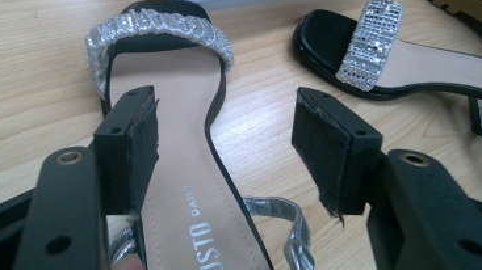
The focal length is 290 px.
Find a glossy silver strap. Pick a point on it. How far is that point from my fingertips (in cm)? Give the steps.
Where the fingertips would meet: at (232, 117), depth ≈ 11.2 cm
Glossy silver strap: at (376, 30), depth ≈ 23.4 cm
Forward = object depth - fingertip depth = 23.4 - 11.2 = 12.2 cm
Right of the fingertips ≈ 13.0 cm
Down from the fingertips ≈ -7.0 cm
Straight-line distance = sqrt(forward^2 + right^2 + down^2) = sqrt(12.2^2 + 13.0^2 + (-7.0)^2) = 19.2 cm
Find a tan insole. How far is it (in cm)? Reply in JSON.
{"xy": [198, 235], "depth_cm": 11.9}
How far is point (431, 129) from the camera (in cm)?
25.2
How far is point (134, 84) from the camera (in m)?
0.18
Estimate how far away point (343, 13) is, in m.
0.31
